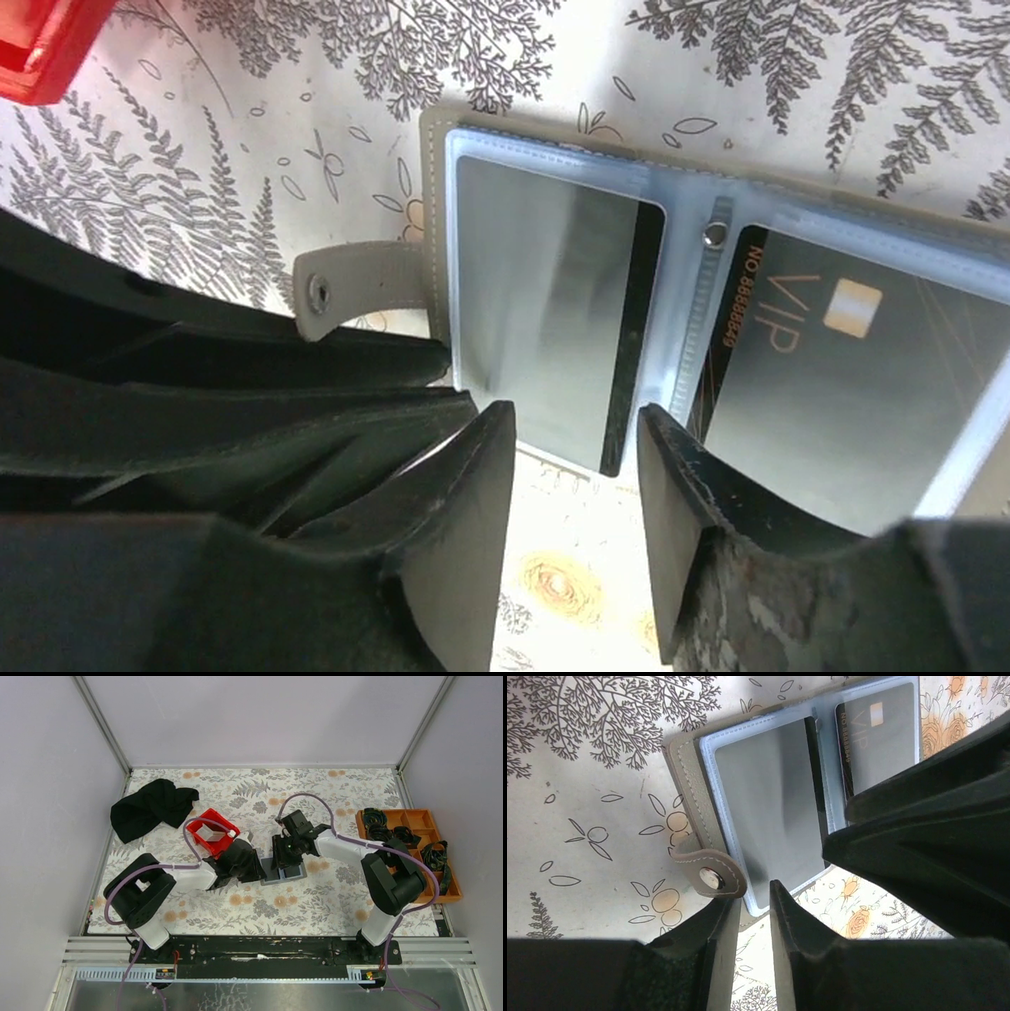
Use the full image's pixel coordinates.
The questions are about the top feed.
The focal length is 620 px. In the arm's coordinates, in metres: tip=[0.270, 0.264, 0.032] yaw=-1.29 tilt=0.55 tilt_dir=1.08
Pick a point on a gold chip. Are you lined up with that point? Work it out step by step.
Gold chip: pixel (851, 307)
Where the gripper would land: (605, 375)
Gap right in the image: about 0.055 m
Gap up in the image: about 0.033 m
Image right, in the arm's axes = (cos(yaw), sin(yaw)) = (cos(-1.29), sin(-1.29)) = (0.277, -0.961)
Image up, in the arm's axes = (-sin(yaw), cos(yaw)) = (0.961, 0.277)
Move = gap right * image right + gap up * image up = 0.055 * (0.277, -0.961) + 0.033 * (0.961, 0.277) = (0.047, -0.044) m
Goal = tip + move = (0.270, 0.264) + (0.047, -0.044) = (0.317, 0.220) m
Length of the move = sqrt(0.047^2 + (-0.044)^2) = 0.064 m
Lined up (within 0.02 m)? 0.064 >= 0.02, so no
